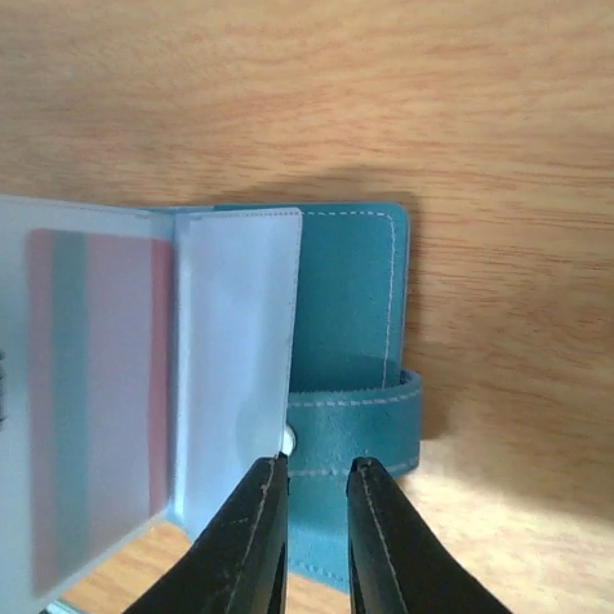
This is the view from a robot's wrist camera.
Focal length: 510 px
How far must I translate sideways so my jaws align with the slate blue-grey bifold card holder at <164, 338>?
4.5 centimetres to the left, approximately.
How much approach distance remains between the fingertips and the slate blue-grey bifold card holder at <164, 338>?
Looks like 5.9 centimetres.
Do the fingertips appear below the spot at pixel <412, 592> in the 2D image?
No.
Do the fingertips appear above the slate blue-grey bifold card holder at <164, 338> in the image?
No.
